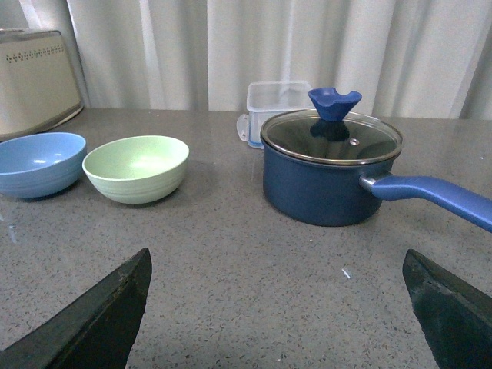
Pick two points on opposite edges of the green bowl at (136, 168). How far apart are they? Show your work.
Physical size ≈ 11.9 cm
Edges: (86, 174), (186, 166)
Size in pixels = sqrt((186 - 86)^2 + (174 - 166)^2) = 100 px
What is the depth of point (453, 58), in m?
0.648
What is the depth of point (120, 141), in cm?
44.7
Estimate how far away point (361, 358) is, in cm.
22.7
